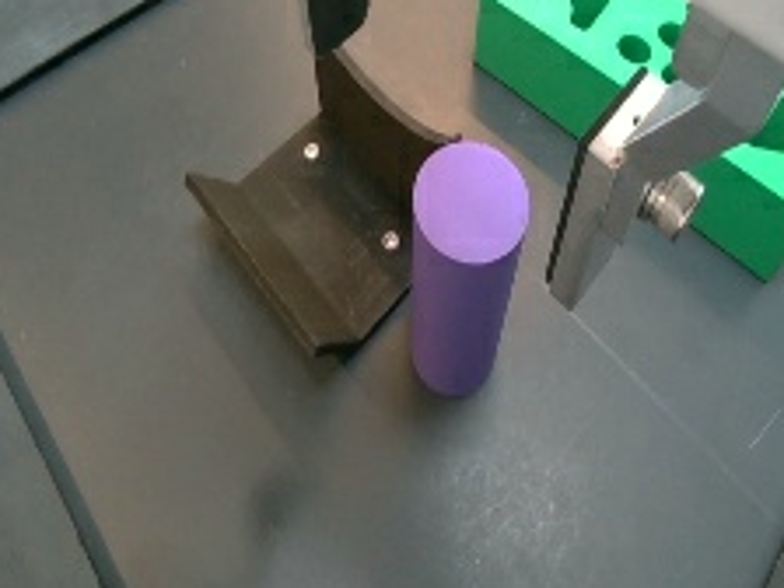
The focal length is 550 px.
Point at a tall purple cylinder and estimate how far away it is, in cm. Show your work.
Position in the image: (470, 204)
Edges: (414, 267), (516, 267)
Size in pixels = 516 - 414 = 102 px
True size ≈ 4.4 cm
Depth = focal length × true size / size in pixels = 550 × 4.4 / 102 = 23.7 cm
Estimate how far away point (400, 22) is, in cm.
43.6
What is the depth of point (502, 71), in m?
0.402
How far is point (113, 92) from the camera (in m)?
0.396
